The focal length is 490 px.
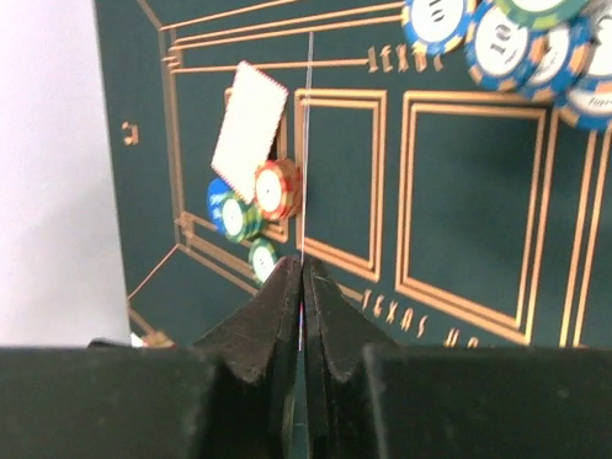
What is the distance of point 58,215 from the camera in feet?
2.26

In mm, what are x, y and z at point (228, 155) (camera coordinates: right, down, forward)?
(-60, -58, 377)

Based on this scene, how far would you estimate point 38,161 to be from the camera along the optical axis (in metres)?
0.66

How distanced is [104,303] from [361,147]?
2.025ft

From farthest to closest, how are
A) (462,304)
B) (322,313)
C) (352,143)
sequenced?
(352,143) → (462,304) → (322,313)

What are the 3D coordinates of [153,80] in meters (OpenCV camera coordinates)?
(-0.157, -0.153, 0.492)

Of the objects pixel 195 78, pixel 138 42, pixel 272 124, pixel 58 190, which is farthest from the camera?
pixel 58 190

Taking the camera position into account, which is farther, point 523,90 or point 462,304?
point 462,304

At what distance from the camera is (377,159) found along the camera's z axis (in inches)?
10.41

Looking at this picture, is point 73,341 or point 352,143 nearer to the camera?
point 352,143

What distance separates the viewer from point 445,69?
0.22 m

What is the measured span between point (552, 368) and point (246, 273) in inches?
15.13

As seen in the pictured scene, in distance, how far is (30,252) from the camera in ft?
2.23

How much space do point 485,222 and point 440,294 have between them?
0.05 m

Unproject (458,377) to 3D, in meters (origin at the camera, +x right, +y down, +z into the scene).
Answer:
(0.010, 0.010, 0.033)

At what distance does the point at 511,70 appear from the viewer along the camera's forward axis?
0.19 meters

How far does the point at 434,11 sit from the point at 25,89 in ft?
1.97

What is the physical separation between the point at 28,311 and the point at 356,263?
1.944ft

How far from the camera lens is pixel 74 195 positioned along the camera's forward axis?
27.35 inches

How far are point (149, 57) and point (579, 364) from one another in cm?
52.4

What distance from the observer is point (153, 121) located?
0.51 m

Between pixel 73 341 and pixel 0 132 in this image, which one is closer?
pixel 0 132

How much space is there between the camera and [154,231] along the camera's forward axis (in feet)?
1.88
